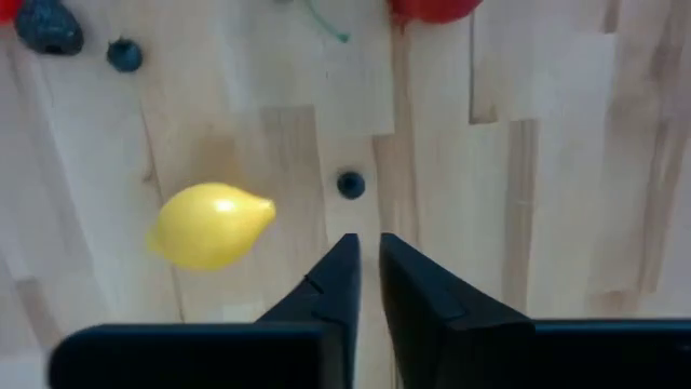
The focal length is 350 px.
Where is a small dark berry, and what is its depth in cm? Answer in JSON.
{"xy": [125, 57], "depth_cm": 16.5}
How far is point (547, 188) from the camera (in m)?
0.219
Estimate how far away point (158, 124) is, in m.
0.182
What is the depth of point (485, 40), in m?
0.190
